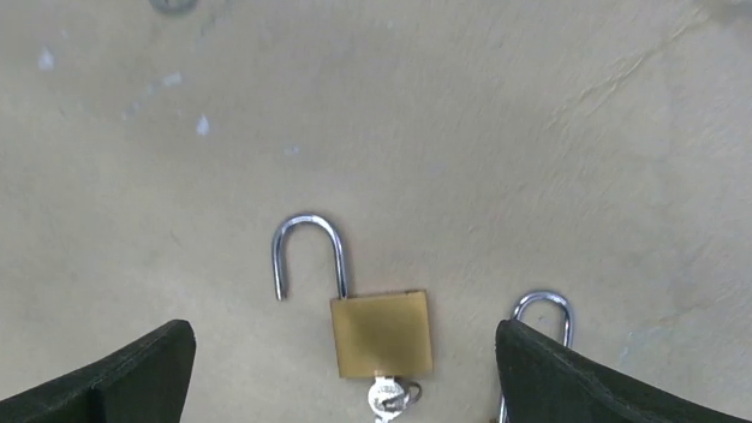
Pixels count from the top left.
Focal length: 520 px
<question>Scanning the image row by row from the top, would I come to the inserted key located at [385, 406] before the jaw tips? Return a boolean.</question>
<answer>false</answer>
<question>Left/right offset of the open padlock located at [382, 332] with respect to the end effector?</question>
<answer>right by 14 millimetres</answer>
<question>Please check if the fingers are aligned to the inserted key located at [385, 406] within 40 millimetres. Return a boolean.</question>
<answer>false</answer>
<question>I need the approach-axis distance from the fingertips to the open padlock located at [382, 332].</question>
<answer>28 millimetres</answer>
